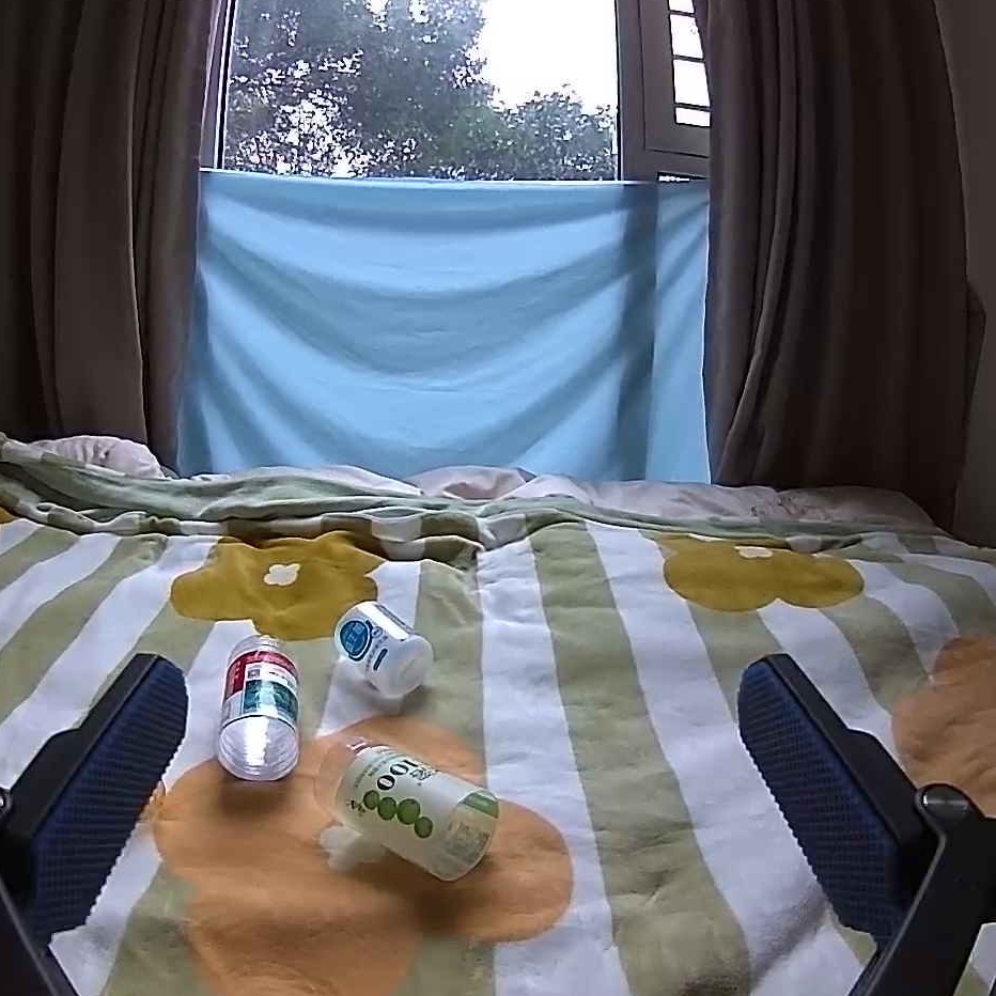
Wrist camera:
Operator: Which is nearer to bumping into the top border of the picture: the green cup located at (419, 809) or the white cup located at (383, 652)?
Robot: the white cup
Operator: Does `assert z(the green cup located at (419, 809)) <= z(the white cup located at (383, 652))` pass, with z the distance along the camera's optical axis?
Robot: yes
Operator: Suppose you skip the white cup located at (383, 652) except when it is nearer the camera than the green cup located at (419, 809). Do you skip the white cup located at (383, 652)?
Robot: yes
